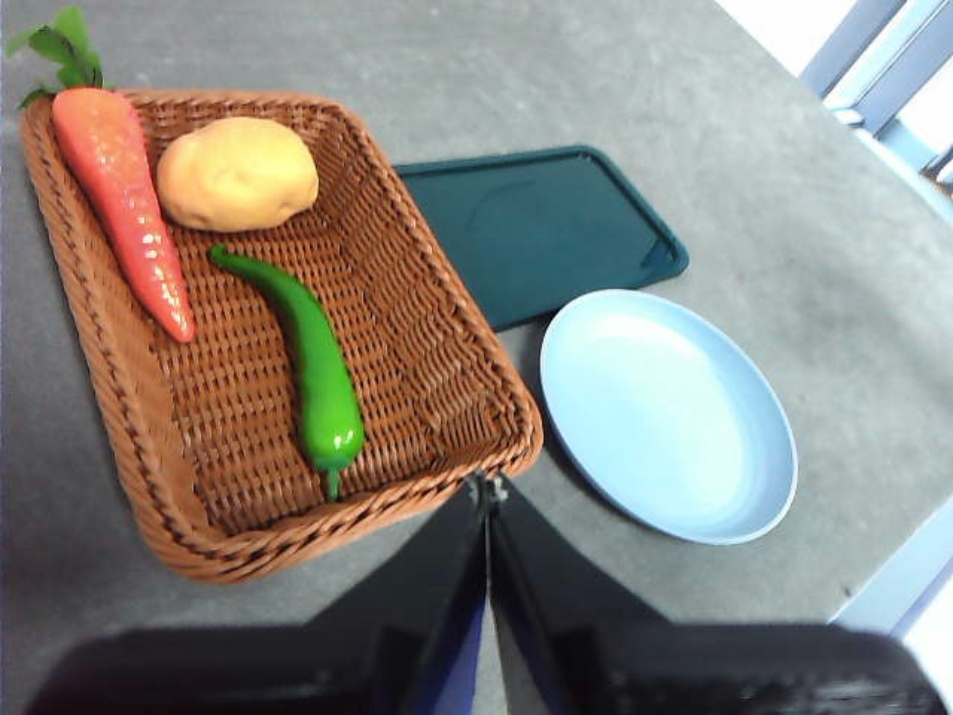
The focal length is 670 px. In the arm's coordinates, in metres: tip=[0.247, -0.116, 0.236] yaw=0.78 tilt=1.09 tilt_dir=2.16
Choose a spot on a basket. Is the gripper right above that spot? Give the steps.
Basket: at (432, 373)
Where the gripper would land: below the picture
Gap right in the picture ≈ 0.033 m
Gap up in the picture ≈ 0.185 m
Picture right, in the arm's axes = (cos(yaw), sin(yaw)) = (cos(0.78), sin(0.78)) = (0.711, 0.703)
Picture up, in the arm's axes = (-sin(yaw), cos(yaw)) = (-0.703, 0.711)
Move = gap right * picture right + gap up * picture up = 0.033 * (0.711, 0.703) + 0.185 * (-0.703, 0.711) = (-0.107, 0.155) m
New position = tip + move = (0.247, -0.116) + (-0.107, 0.155) = (0.140, 0.039) m
Distance to move = sqrt((-0.107)^2 + 0.155^2) = 0.188 m
Lined up (within 0.02 m)? 0.188 >= 0.02, so no
